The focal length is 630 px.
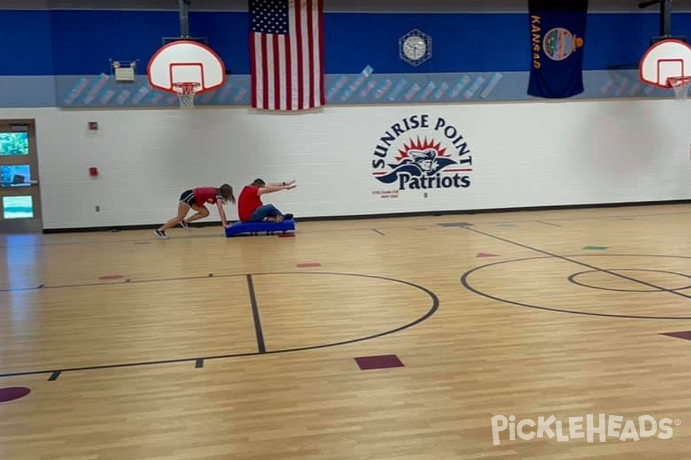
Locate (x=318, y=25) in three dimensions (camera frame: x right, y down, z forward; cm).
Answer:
(-56, -419, 1289)

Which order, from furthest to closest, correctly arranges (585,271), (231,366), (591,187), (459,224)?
(591,187) → (459,224) → (585,271) → (231,366)

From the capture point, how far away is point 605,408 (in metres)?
3.01

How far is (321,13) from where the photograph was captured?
1289 centimetres

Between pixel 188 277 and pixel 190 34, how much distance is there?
7.07m

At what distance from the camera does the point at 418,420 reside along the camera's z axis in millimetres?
2949

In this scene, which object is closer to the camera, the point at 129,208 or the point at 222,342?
the point at 222,342

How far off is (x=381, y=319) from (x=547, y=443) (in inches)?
94.5

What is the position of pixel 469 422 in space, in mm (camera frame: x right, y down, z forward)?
(573, 888, 2915)

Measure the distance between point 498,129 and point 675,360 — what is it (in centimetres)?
1054

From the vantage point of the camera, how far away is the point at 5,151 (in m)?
12.5

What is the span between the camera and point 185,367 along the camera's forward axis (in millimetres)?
3887

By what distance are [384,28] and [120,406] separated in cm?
1135

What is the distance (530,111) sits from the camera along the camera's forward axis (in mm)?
13806

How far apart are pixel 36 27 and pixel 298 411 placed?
11.5 metres

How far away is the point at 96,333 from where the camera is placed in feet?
15.7

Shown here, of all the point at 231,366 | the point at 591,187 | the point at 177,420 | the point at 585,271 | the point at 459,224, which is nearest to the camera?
the point at 177,420

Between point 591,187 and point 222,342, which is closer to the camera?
point 222,342

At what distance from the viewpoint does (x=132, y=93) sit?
40.7 feet

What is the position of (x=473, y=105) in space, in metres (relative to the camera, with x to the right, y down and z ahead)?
(2.78, -2.71, 13.64)

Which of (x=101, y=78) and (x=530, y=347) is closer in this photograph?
(x=530, y=347)

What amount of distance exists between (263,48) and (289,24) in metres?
0.72

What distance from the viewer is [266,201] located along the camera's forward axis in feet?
42.7
